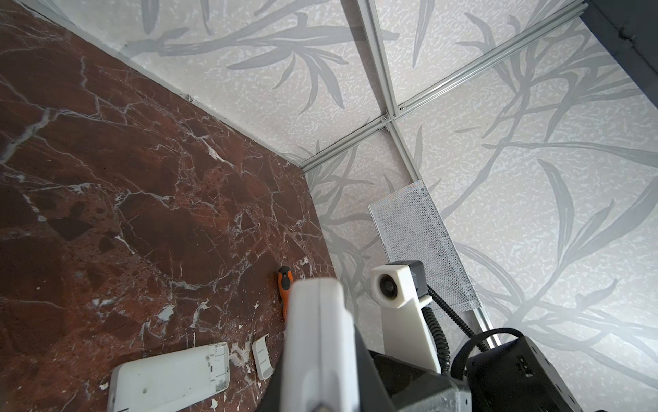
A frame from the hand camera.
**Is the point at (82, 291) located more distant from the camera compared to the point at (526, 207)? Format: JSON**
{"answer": false}

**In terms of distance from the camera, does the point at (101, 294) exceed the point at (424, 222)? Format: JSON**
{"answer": false}

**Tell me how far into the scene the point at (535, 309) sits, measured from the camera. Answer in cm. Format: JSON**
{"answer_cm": 62.0}

